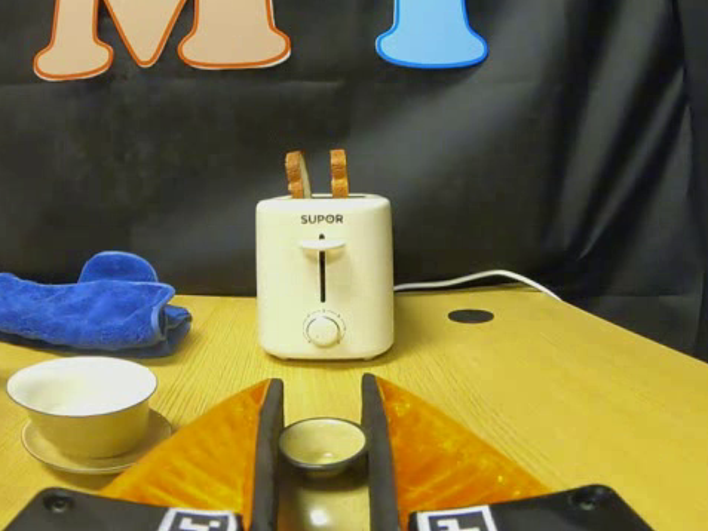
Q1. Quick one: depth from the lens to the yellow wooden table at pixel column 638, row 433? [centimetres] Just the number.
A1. 27.5

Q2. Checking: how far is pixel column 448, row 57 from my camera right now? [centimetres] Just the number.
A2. 64.3

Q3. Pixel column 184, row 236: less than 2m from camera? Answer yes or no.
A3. yes

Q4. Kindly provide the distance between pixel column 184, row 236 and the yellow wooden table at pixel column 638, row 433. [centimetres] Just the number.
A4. 65.8

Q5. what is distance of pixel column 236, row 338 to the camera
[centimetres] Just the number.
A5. 54.7

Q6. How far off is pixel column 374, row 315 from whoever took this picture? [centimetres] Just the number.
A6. 45.8

